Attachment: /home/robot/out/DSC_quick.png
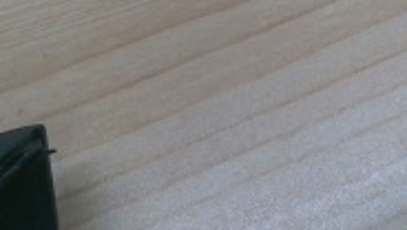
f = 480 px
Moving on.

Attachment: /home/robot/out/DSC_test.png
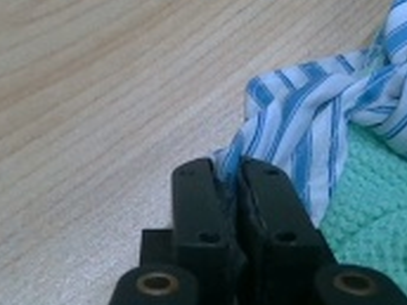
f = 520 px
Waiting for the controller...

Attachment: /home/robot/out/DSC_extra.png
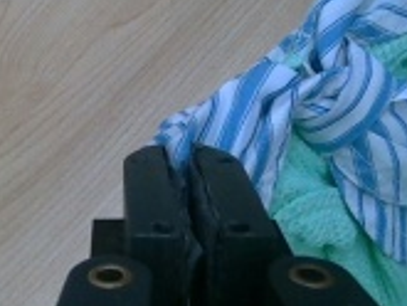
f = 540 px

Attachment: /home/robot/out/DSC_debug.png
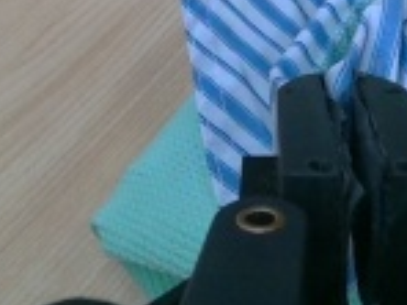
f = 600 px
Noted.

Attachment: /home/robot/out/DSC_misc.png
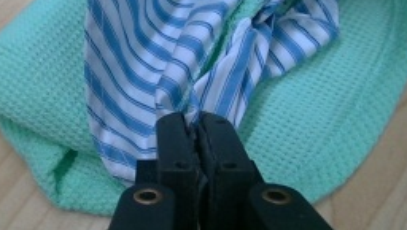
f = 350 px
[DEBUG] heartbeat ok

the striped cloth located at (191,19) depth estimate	13.9 cm
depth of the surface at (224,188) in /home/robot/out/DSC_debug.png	16.8 cm
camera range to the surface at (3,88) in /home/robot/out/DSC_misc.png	11.8 cm
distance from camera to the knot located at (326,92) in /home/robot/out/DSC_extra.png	10.9 cm
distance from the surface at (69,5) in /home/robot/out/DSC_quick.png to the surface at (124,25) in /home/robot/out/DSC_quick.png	1.7 cm
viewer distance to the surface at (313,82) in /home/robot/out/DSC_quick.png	11.2 cm
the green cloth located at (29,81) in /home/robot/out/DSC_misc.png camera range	12.0 cm
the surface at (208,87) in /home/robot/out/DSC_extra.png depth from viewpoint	22.3 cm
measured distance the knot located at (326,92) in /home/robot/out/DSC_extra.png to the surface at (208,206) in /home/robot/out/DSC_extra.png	4.0 cm
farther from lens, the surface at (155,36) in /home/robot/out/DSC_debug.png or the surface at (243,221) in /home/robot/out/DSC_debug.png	The surface at (155,36) in /home/robot/out/DSC_debug.png
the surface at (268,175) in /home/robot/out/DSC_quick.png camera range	10.3 cm
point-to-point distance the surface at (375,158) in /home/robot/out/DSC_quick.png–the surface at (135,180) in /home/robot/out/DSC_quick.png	5.2 cm
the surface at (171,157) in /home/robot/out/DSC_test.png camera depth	12.3 cm
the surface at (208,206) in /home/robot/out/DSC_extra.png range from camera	8.2 cm
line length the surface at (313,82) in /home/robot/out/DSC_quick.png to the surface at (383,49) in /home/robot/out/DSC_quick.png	2.0 cm
